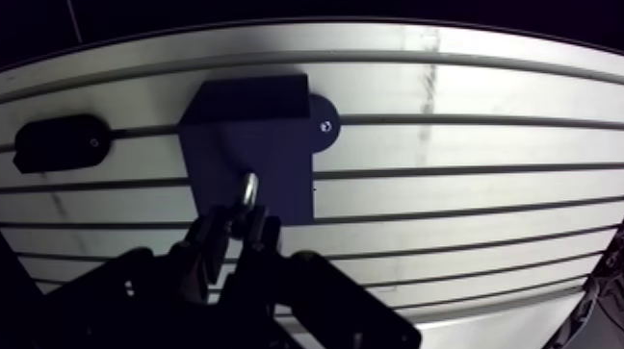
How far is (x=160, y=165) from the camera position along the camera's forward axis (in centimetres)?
28.8

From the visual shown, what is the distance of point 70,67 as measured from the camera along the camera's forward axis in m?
0.231

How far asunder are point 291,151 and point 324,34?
0.292 ft

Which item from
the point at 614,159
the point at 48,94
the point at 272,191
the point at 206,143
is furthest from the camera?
the point at 614,159

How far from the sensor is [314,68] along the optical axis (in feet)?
0.818

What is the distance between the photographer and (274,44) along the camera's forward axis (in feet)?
0.780

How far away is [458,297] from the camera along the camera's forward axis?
0.417 meters

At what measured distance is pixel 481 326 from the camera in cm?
44.7

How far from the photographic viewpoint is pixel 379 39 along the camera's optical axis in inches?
9.38

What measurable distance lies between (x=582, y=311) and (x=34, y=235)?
78.8 centimetres

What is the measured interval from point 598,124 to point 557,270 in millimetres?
225

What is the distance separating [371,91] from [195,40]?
0.129m

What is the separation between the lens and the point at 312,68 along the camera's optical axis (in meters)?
0.249

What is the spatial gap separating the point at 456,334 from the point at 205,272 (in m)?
0.440

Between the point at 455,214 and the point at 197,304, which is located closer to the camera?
the point at 197,304

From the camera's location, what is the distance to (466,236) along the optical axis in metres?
0.354

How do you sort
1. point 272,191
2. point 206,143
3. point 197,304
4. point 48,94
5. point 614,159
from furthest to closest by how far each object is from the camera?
point 614,159 → point 48,94 → point 272,191 → point 206,143 → point 197,304

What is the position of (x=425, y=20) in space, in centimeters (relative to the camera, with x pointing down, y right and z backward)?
(-10.8, 7.9, -23.4)

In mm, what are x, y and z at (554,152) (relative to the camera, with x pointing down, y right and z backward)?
(-23, 231, -297)

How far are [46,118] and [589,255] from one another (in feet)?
2.149

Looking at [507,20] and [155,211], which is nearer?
[507,20]

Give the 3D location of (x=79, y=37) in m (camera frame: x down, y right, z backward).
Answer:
(-0.106, -0.176, -0.226)

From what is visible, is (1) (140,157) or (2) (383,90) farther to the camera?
(1) (140,157)
